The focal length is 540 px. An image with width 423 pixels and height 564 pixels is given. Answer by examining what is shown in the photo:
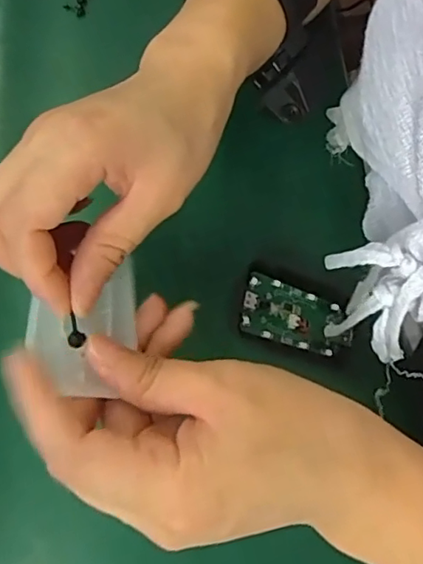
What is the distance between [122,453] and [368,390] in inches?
6.37

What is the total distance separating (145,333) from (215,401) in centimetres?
5.2

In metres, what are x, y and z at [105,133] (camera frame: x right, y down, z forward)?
(-0.039, -0.054, 0.192)

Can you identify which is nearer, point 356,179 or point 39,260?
point 39,260

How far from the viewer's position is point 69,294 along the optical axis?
8.35 inches

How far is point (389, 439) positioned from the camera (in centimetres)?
22.4

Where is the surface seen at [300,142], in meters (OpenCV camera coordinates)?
(0.059, -0.093, 0.356)

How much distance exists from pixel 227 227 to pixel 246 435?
16.9cm

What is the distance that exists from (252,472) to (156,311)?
0.079m

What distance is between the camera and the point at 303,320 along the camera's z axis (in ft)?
1.035

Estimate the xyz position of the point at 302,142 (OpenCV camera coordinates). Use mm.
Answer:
(60, -93, 356)

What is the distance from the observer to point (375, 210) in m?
0.278

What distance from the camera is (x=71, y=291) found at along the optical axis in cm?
21.2

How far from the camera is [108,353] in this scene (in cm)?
21.9

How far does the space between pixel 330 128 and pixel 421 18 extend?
154mm

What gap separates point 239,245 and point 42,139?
0.170m

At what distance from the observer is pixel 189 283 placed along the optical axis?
0.333m

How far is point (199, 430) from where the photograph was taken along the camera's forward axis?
20.5cm

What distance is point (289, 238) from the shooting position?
0.347m
